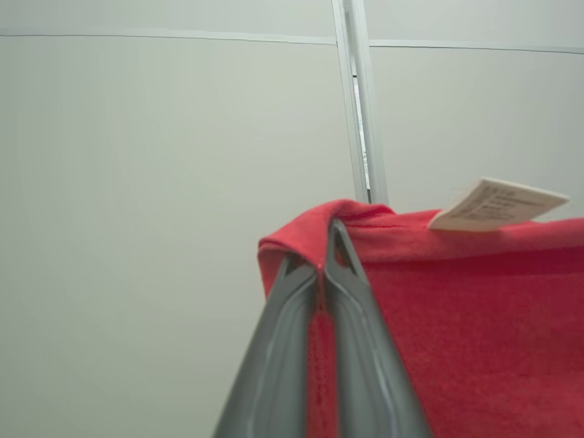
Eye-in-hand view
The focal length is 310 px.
Let me check the distance from point (506, 173) to point (399, 119). Measure in mm. From point (506, 173) to point (399, 119) it is 323 mm.
In this picture, how far from the camera is point (273, 48), in mm? Looking through the camera, point (273, 48) is about 713 mm away.
Report the point-to-point distance between point (273, 48) and point (180, 178). Measure in mm. Measured point to point, point (273, 48) and point (180, 178) are 365 mm apart.
Compute the depth of point (399, 119) in camera coordinates. Measure in mm. Looking through the camera, point (399, 119) is about 735 mm away.
How far does the camera sit from point (180, 178), in mm? From the look of it, point (180, 178) is 659 mm from the camera.
point (196, 254) vs point (506, 173), which is further away Depth comparison of point (196, 254) and point (506, 173): the farther is point (506, 173).
What's the distance from my viewpoint to point (317, 86), in mm? In camera coordinates, point (317, 86) has a depth of 716 mm.
